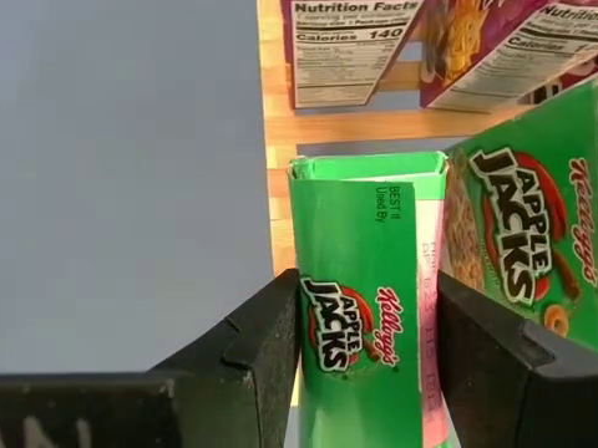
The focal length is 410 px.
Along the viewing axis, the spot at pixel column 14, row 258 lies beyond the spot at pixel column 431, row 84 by 195 millimetres.
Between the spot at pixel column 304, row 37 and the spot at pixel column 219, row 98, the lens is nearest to the spot at pixel column 304, row 37.
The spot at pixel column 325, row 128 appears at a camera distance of 216 millimetres.
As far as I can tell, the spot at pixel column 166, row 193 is 390 millimetres from the camera.
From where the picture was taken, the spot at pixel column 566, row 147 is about 109 millimetres away.
